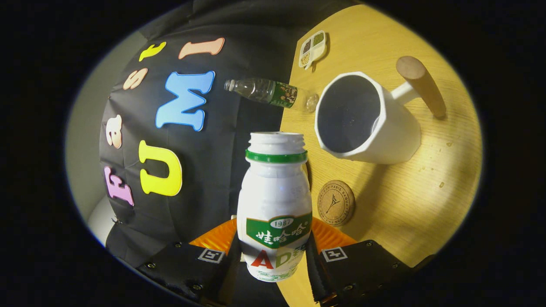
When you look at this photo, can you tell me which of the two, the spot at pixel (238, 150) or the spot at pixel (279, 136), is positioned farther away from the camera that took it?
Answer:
The spot at pixel (238, 150)
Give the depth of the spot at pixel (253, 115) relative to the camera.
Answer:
Approximately 60 cm
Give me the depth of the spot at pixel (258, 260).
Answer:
Approximately 9 cm
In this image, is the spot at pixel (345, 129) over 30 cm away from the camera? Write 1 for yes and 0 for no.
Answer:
0
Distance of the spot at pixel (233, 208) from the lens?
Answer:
Approximately 67 cm
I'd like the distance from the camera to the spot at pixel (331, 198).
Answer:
Approximately 24 cm
